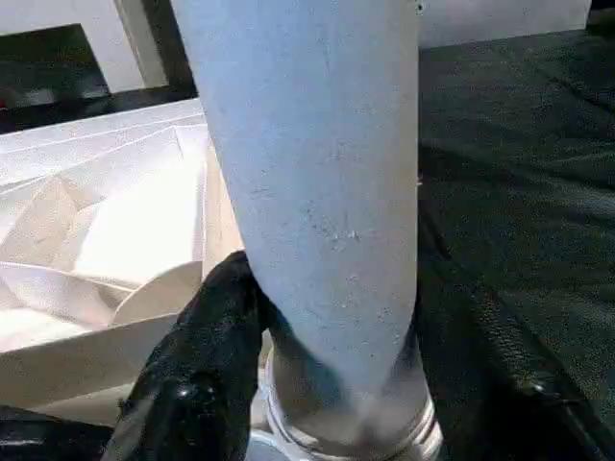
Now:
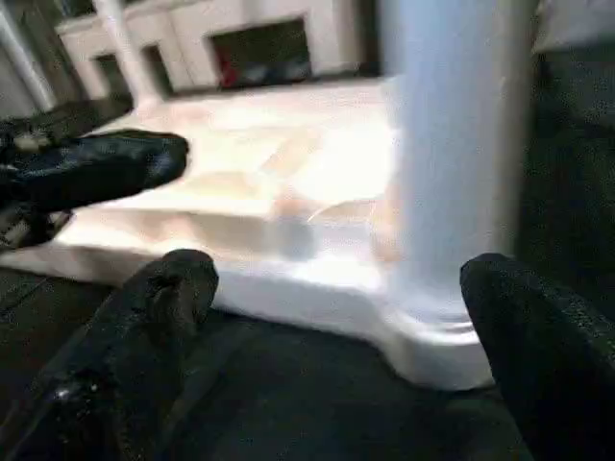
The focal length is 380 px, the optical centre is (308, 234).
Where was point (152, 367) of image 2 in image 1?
on the gripper
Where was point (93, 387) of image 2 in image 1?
on the gripper
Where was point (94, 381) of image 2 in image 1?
on the gripper
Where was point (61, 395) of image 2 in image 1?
on the gripper
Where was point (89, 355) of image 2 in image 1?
on the gripper
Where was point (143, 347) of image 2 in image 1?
on the gripper
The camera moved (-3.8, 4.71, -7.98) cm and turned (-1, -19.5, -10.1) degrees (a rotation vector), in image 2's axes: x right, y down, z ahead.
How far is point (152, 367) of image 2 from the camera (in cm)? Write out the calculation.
In image 1: it moves with the camera, so can't triangulate
Depth ≈ 7.0 cm
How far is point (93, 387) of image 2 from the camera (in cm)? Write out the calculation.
In image 1: it moves with the camera, so can't triangulate
Depth ≈ 5.7 cm
